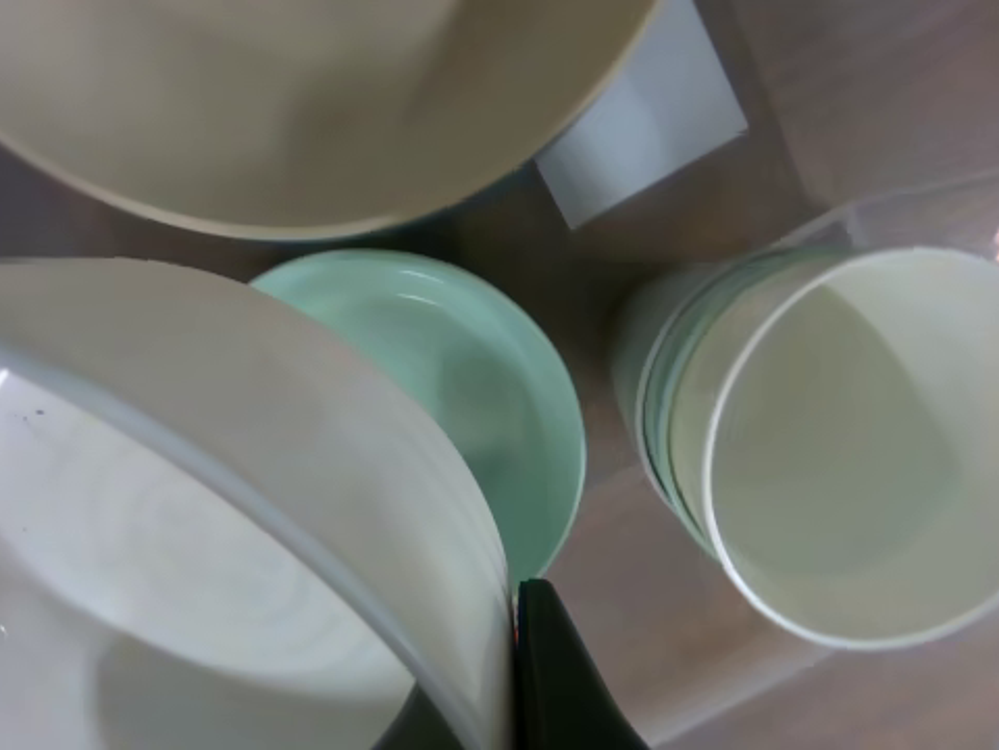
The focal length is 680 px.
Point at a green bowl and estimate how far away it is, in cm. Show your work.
Pixel: (442, 332)
Edge pixels: (346, 250), (574, 513)
Apparent span = sqrt((574 - 346)^2 + (513 - 250)^2) = 348 px
Physical span: about 10.6 cm
Distance from the camera = focal length * physical span / apparent span = 680 * 10.6 / 348 = 20.7 cm
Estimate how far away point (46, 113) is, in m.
0.168
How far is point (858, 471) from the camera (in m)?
0.166
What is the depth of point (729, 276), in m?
0.153
